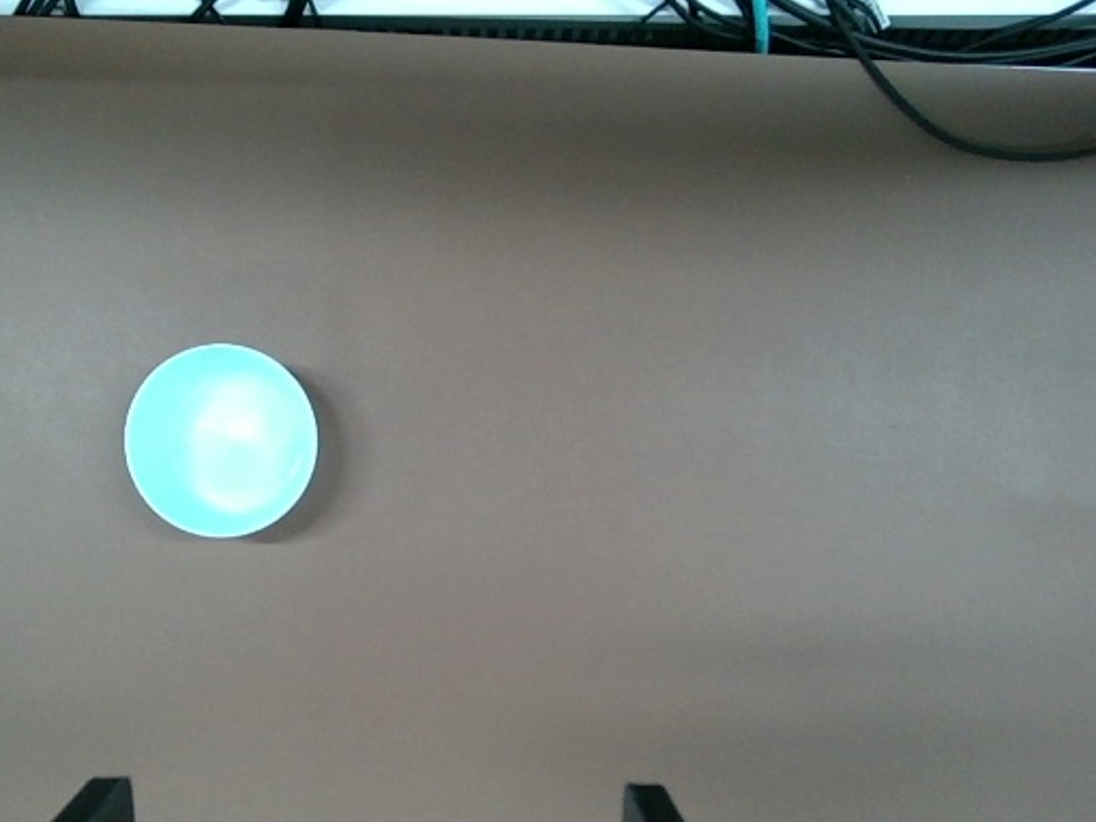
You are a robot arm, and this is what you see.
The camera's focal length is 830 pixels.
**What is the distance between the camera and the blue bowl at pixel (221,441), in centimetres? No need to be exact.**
Somewhere near 55 cm.

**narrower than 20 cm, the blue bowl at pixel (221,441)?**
yep

